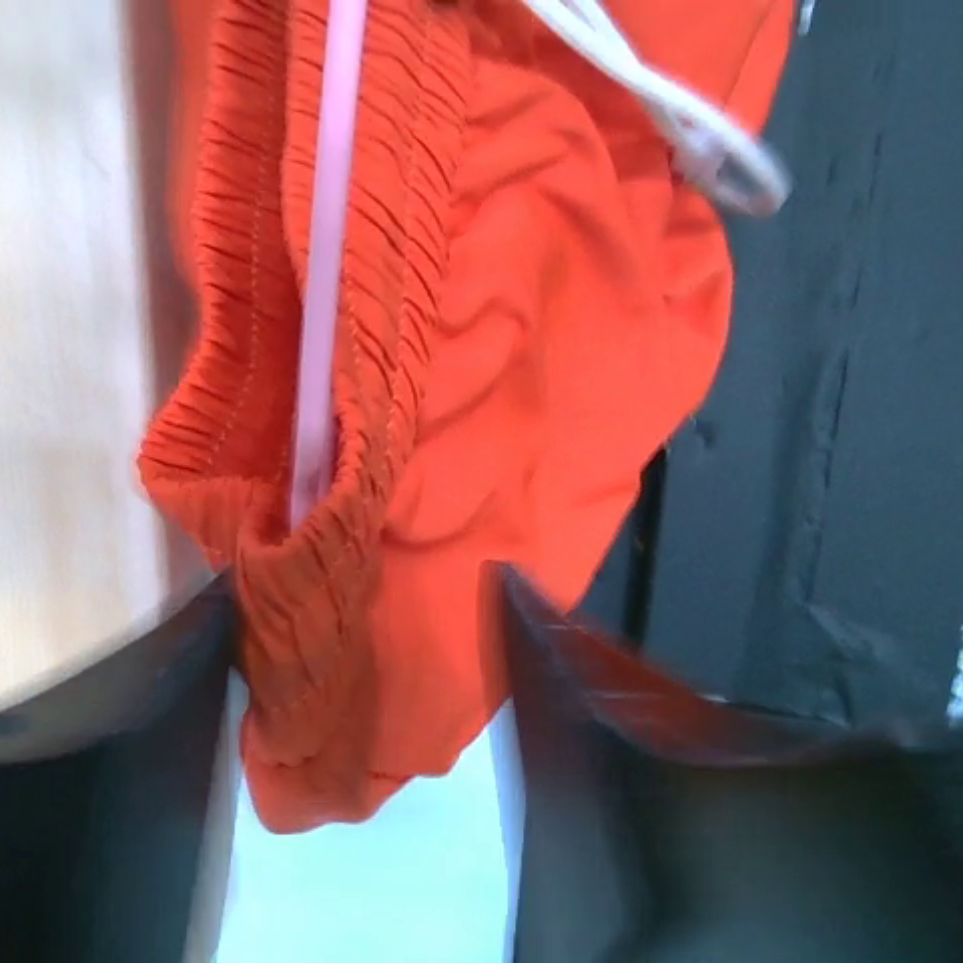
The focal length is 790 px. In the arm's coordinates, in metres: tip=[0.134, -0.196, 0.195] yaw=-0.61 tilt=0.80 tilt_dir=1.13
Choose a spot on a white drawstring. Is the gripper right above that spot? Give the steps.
White drawstring: pixel (681, 115)
Where the gripper would land: (368, 580)
Error right in the image ≈ 0.069 m
Error up in the image ≈ 0.108 m
Image right, in the arm's axes = (cos(yaw), sin(yaw)) = (cos(-0.61), sin(-0.61)) = (0.820, -0.573)
Image up, in the arm's axes = (-sin(yaw), cos(yaw)) = (0.573, 0.820)
Move = error right × image right + error up × image up = 0.069 × (0.820, -0.573) + 0.108 × (0.573, 0.820) = (0.118, 0.049) m
New position = tip + move = (0.134, -0.196) + (0.118, 0.049) = (0.252, -0.147) m
Length of the move = √(0.118² + 0.049²) = 0.128 m
Lined up (within 0.02 m)? 0.128 ≥ 0.02, so no
